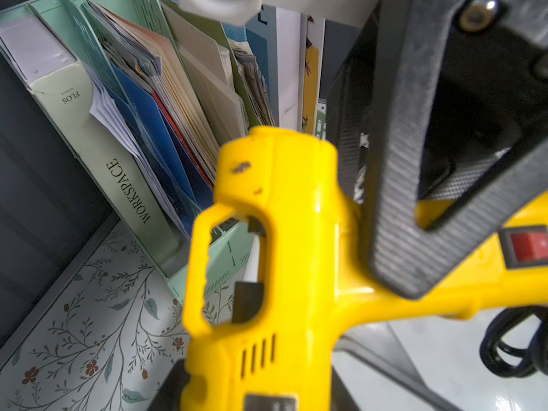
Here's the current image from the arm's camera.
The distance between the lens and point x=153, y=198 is 33.1 cm.
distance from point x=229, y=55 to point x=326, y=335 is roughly 26.7 cm
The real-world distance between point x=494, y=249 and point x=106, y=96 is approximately 23.9 cm.
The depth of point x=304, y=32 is 35.8 cm.
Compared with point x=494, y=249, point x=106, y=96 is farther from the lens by 12.8 cm.
